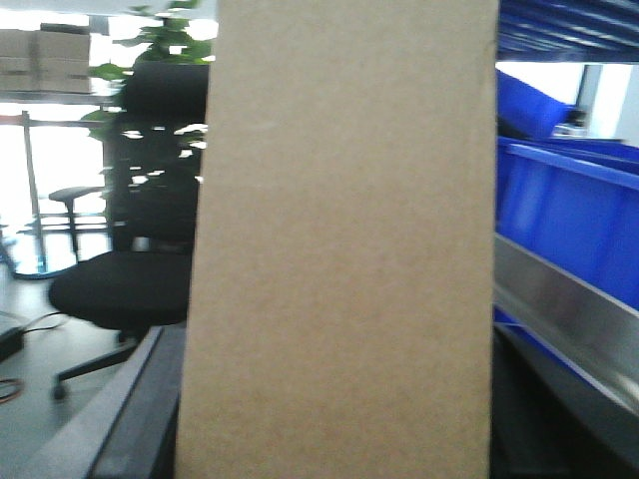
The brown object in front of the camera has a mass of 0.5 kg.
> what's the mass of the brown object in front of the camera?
Its mass is 0.5 kg.
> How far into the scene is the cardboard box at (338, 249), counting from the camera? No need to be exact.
0.08 meters
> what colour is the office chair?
black
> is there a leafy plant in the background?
Yes, there's a green leafy plant behind the chair.
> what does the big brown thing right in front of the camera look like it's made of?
cardboard
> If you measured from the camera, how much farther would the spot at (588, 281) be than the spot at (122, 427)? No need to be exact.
0.58 meters
